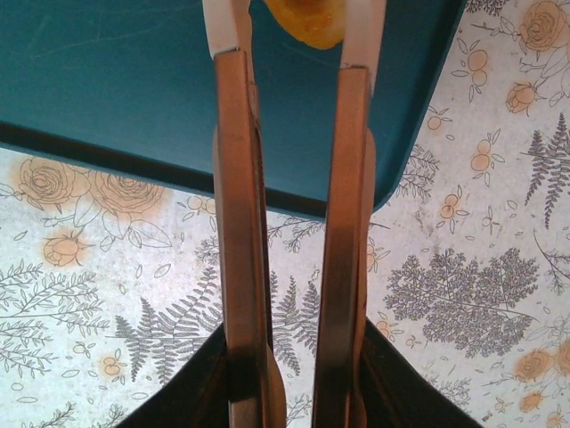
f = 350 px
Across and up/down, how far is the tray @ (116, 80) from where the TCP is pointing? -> 9 cm left / 6 cm up.
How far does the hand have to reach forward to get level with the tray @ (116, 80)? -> Approximately 11 cm.
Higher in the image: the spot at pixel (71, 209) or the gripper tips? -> The spot at pixel (71, 209).
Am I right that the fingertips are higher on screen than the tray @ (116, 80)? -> No.
